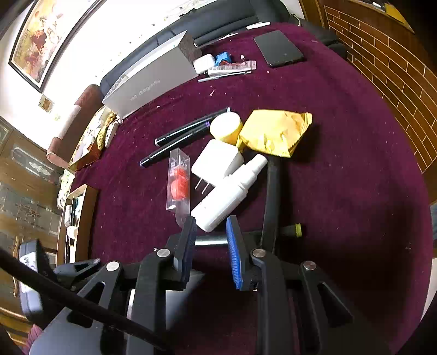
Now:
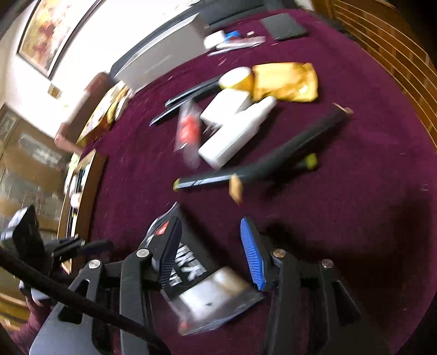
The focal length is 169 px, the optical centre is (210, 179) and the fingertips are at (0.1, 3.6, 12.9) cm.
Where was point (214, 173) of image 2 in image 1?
[205, 238]
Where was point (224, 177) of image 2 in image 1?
[215, 244]
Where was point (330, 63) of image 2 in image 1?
[328, 99]
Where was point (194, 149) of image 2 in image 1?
[185, 204]
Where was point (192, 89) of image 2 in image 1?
[181, 128]
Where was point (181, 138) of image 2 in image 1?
[171, 193]
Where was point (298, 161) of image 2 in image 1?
[286, 226]
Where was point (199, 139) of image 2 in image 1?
[190, 196]
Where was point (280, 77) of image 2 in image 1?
[272, 130]
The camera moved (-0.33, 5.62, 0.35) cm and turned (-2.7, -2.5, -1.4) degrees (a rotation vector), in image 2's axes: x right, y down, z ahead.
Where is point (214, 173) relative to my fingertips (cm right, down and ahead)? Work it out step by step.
In image 1: (205, 238)
Lens distortion: small
Without the rotation = (205, 238) rotated by (2.7, 2.5, 1.4) degrees = (211, 229)
Shift in y = 229 - 173 = 56 px
Pixels from centre = 229 - 179 = 50 px
Depth = (focal length * move down - pixels from centre * move ahead) / shift = (169 * 5.62 - 50 * 0.35) / 56 = (949.78 - 17.5) / 56 = 932.28 / 56 = 16.6 cm
Right of the camera = (x - centre x) * depth / focal length = (214 - 210) * 16.6 / 169 = 0.4 cm
Down from the camera = (y - centre y) * depth / focal length = (173 - 179) * 16.6 / 169 = -0.6 cm
Offset = (right, down, depth) - fingertips = (0.4, -0.6, 16.6) - (0.1, 3.6, 12.9) = (0.3, -4.2, 3.7) cm
Between the fingers? no
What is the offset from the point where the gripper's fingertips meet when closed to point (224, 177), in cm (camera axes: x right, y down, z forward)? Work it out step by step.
In image 1: (215, 244)
Lens distortion: small
Without the rotation = (215, 244) rotated by (2.7, 2.5, 1.4) degrees = (221, 235)
Shift in y = 235 - 177 = 58 px
Pixels from centre = 235 - 179 = 56 px
Depth = (focal length * move down - pixels from centre * move ahead) / shift = (169 * 5.62 - 56 * 0.35) / 58 = (949.78 - 19.6) / 58 = 930.18 / 58 = 16.0 cm
Right of the camera = (x - centre x) * depth / focal length = (224 - 210) * 16.0 / 169 = 1.3 cm
Down from the camera = (y - centre y) * depth / focal length = (177 - 179) * 16.0 / 169 = -0.2 cm
Offset = (right, down, depth) - fingertips = (1.3, -0.2, 16.0) - (0.1, 3.6, 12.9) = (1.2, -3.8, 3.1) cm
Between the fingers? no
